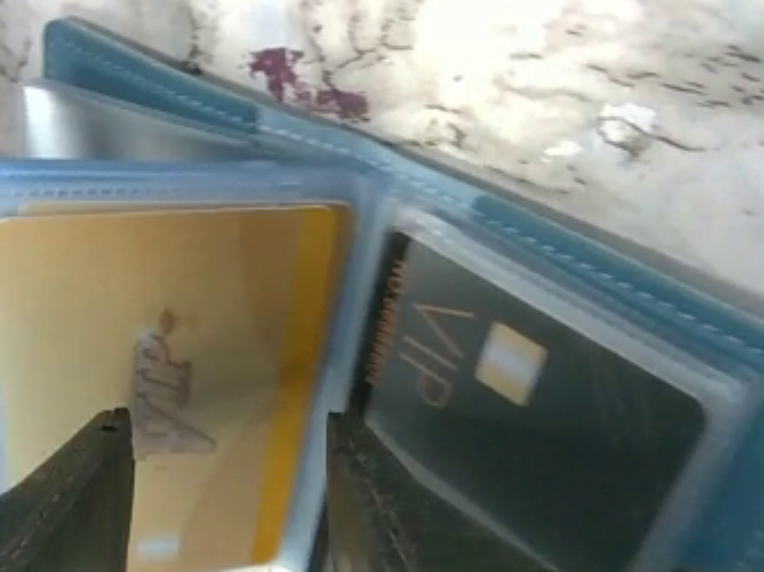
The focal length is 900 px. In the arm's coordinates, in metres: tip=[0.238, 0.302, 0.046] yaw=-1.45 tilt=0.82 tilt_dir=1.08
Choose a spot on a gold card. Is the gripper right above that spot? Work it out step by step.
Gold card: pixel (188, 315)
Spot straight below the gripper: (277, 403)
Error right in the picture ≈ -0.007 m
Error up in the picture ≈ 0.020 m
Picture right, in the arm's axes = (cos(yaw), sin(yaw)) = (cos(-1.45), sin(-1.45)) = (0.121, -0.993)
Picture up, in the arm's axes = (-sin(yaw), cos(yaw)) = (0.993, 0.121)
Move = error right × picture right + error up × picture up = -0.007 × (0.121, -0.993) + 0.020 × (0.993, 0.121) = (0.019, 0.009) m
Target = tip + move = (0.238, 0.302) + (0.019, 0.009) = (0.257, 0.311) m
Distance to move = √(0.019² + 0.009²) = 0.021 m
Lined up (within 0.02 m)? 0.021 ≥ 0.02, so no
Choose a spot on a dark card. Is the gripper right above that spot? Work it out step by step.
Dark card: pixel (557, 440)
Spot straight below the gripper: (277, 403)
Error right in the picture ≈ 0.048 m
Error up in the picture ≈ 0.008 m, ignoring height (the point only appears below the landing spot because of the viewpoint)
Picture right, in the arm's axes = (cos(yaw), sin(yaw)) = (cos(-1.45), sin(-1.45)) = (0.121, -0.993)
Picture up, in the arm's axes = (-sin(yaw), cos(yaw)) = (0.993, 0.121)
Move = error right × picture right + error up × picture up = 0.048 × (0.121, -0.993) + 0.008 × (0.993, 0.121) = (0.014, -0.047) m
Target = tip + move = (0.238, 0.302) + (0.014, -0.047) = (0.252, 0.255) m
Distance to move = √(0.014² + (-0.047)²) = 0.049 m
Lined up (within 0.02 m)? 0.049 ≥ 0.02, so no
